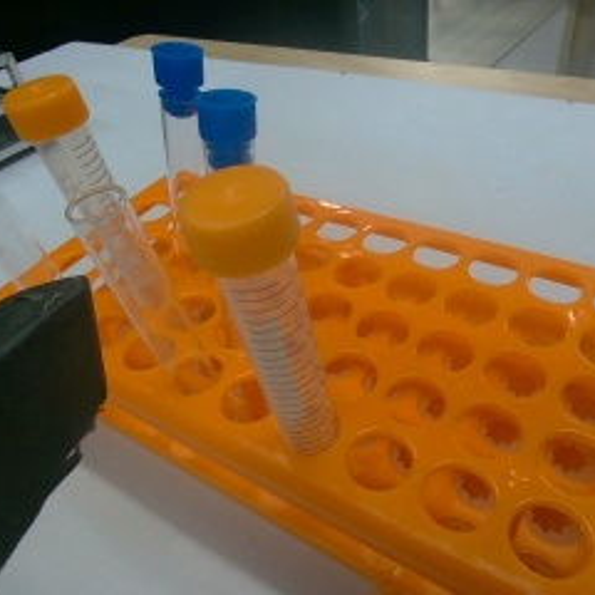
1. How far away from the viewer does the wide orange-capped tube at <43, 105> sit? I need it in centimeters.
The depth is 14.8 cm.
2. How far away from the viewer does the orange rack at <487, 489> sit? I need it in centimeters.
The depth is 14.0 cm.
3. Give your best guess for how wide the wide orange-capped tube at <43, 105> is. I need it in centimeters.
About 2.0 cm, judging by the image.
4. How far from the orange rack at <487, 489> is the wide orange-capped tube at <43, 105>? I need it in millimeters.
158 mm or so.
